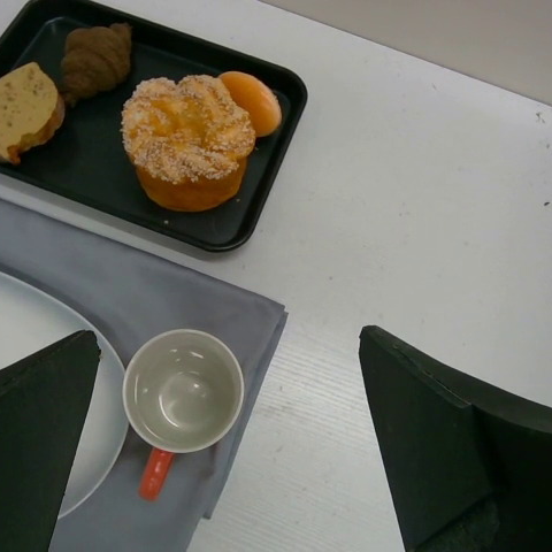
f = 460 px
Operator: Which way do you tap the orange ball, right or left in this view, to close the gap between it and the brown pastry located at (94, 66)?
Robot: Left
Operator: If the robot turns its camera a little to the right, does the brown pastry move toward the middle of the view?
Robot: No
